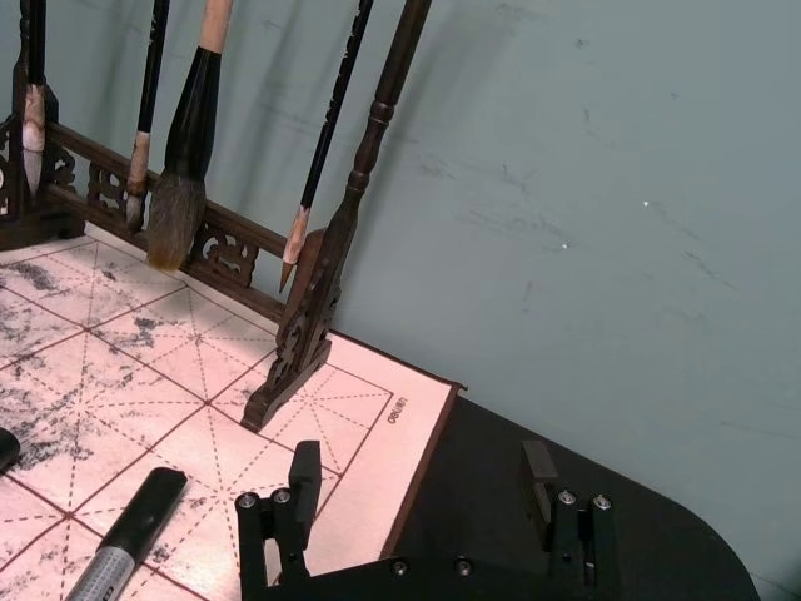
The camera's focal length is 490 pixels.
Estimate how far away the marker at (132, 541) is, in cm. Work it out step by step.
True span ~ 2.0 cm
Opposite edges: (110, 527), (148, 552)
Span in the image = sqrt((148 - 110)**2 + (552 - 527)**2) = 45 px
Distance = focal length * true span / span in the image = 490 * 2.0 / 45 = 21.8 cm
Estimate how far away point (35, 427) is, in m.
0.26
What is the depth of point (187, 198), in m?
0.30
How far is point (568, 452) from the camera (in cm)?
40.7
